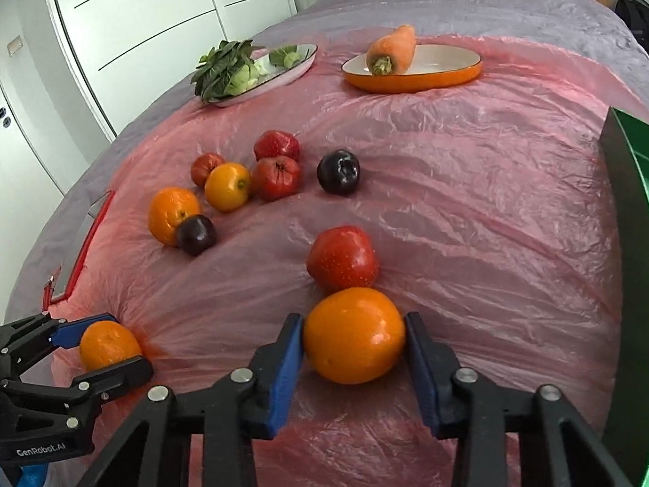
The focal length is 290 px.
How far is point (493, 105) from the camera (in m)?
0.198
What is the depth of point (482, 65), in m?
0.281
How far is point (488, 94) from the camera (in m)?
0.223
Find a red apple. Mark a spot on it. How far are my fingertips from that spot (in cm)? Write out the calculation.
Where the fingertips would meet: pixel (355, 325), depth ≈ 12.9 cm
Red apple: pixel (343, 257), depth ≈ 12.4 cm
Ahead = object depth - fingertip depth = 12.4 - 12.9 = -0.5 cm
Right of the fingertips ≈ -0.5 cm
Down from the fingertips ≈ -3.1 cm
Straight-line distance = sqrt(ahead^2 + right^2 + down^2) = sqrt((-0.5)^2 + (-0.5)^2 + (-3.1)^2) = 3.2 cm
